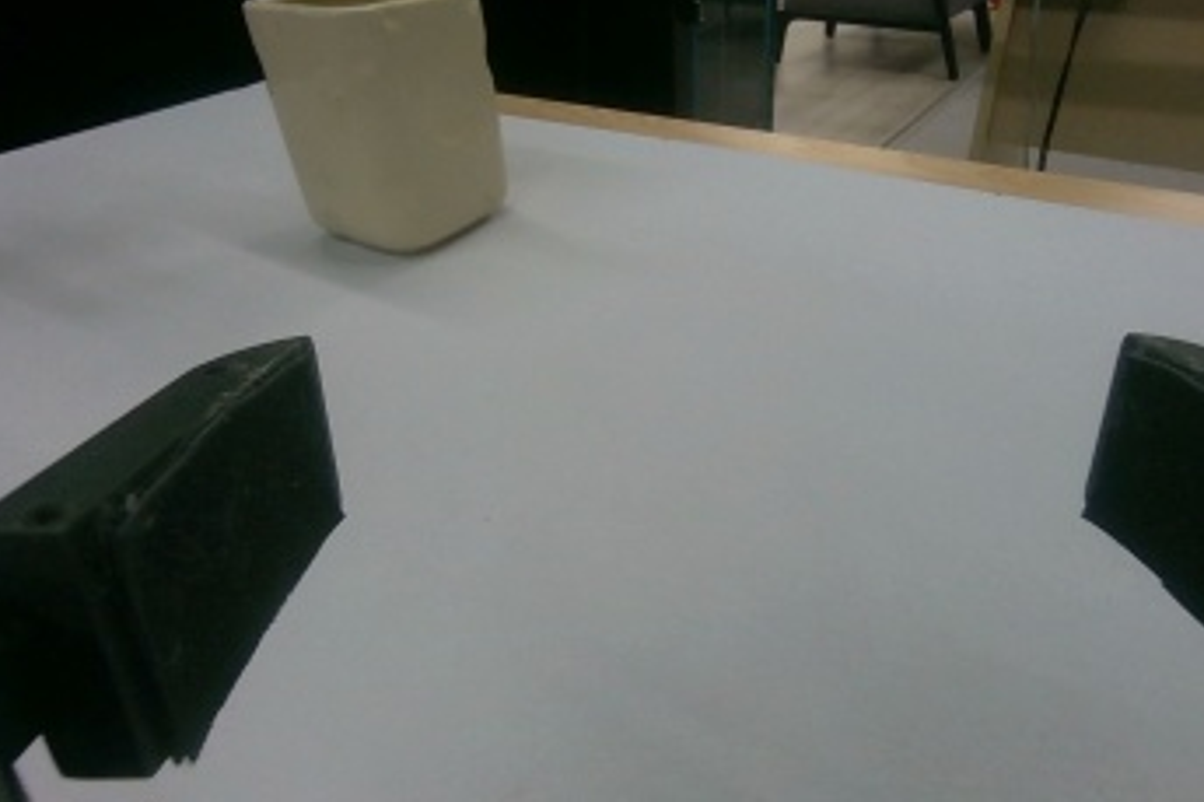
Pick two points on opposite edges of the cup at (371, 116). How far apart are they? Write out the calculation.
Actual size: about 9.8 cm
Edge pixels: (282, 135), (494, 92)
Apparent size = sqrt((494 - 282)^2 + (135 - 92)^2) = 216 px
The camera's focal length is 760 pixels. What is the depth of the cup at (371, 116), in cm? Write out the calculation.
Distance from the camera = focal length * actual size / apparent size = 760 * 9.8 / 216 = 34.5 cm
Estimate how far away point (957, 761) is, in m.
0.154
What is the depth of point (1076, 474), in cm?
21.9
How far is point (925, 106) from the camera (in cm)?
276.2
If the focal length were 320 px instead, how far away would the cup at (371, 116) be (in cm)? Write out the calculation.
Distance from the camera = focal length * actual size / apparent size = 320 * 9.8 / 216 = 14.5 cm
